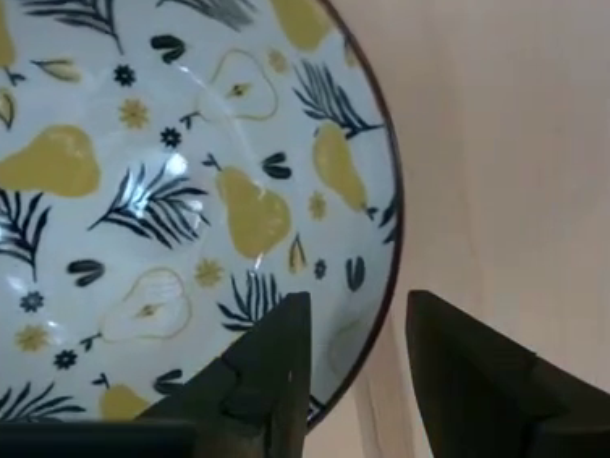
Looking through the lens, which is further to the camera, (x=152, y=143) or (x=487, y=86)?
(x=487, y=86)

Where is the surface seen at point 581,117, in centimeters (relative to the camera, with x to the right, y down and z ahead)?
(8.6, -3.5, 15.9)

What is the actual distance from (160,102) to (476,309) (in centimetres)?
11.5

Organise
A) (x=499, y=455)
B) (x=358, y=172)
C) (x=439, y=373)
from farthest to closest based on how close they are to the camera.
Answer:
(x=358, y=172) > (x=439, y=373) > (x=499, y=455)

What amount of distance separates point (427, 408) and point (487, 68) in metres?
0.11

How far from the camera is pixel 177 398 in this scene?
0.209ft

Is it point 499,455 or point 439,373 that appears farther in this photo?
point 439,373

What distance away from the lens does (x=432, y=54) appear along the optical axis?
15.6 cm

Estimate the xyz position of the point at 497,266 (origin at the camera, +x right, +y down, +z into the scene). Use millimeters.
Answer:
(62, 12, 167)

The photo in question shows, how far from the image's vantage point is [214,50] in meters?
0.12

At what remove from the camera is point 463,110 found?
6.24 inches

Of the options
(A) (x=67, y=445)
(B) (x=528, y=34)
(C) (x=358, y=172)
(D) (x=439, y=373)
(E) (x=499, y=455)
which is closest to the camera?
(A) (x=67, y=445)

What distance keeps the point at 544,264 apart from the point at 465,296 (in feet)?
0.09

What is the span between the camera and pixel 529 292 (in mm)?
168

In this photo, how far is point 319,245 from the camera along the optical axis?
0.12 metres

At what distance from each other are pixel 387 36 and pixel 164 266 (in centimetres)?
9.2

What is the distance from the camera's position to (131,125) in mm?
128

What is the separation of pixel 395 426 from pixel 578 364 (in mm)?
64

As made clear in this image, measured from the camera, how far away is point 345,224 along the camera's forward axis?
12.2 cm

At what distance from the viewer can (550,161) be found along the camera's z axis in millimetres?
161

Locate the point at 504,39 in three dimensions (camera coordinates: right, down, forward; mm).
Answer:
(60, -57, 155)

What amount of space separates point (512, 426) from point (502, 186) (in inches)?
4.42

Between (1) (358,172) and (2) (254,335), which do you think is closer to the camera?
(2) (254,335)
